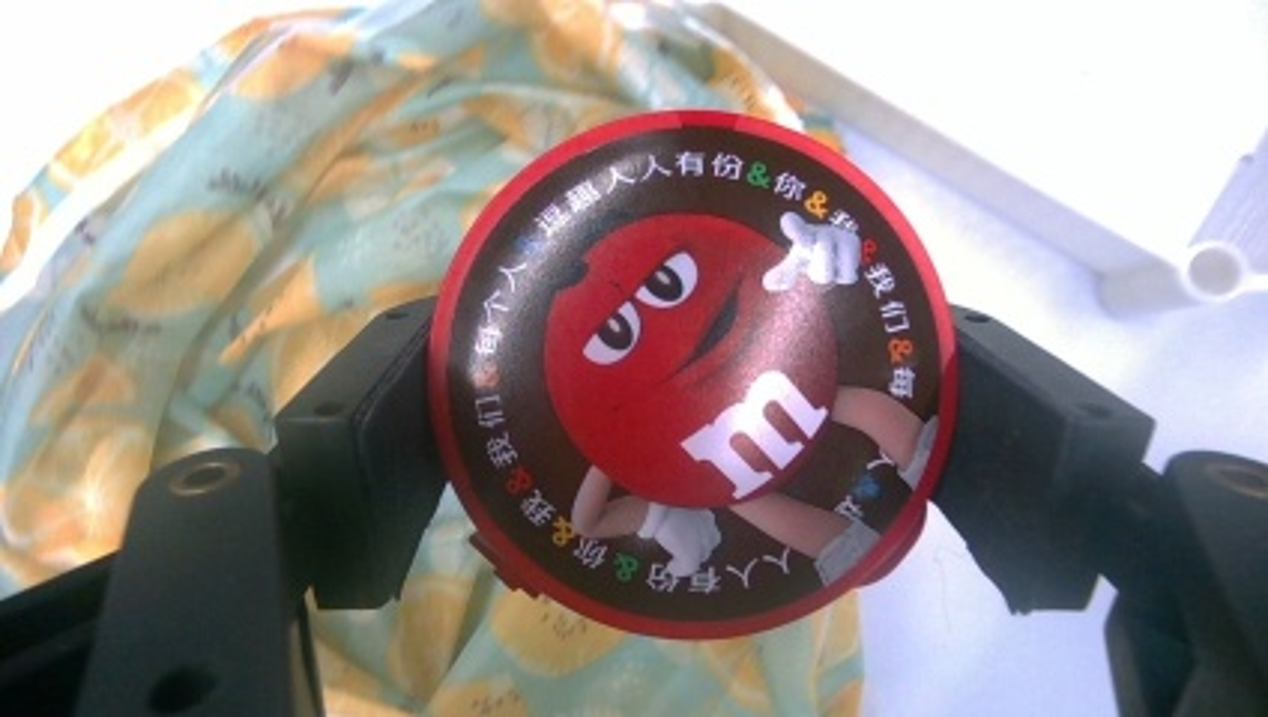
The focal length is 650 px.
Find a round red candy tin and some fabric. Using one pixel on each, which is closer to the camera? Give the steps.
Round red candy tin: pixel (692, 359), depth ≈ 8.7 cm
Fabric: pixel (252, 207), depth ≈ 20.3 cm
Comparison: 8.7 < 20.3
Closer: round red candy tin
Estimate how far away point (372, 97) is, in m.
0.204
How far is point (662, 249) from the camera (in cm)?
8.7
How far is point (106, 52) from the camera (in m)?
0.261
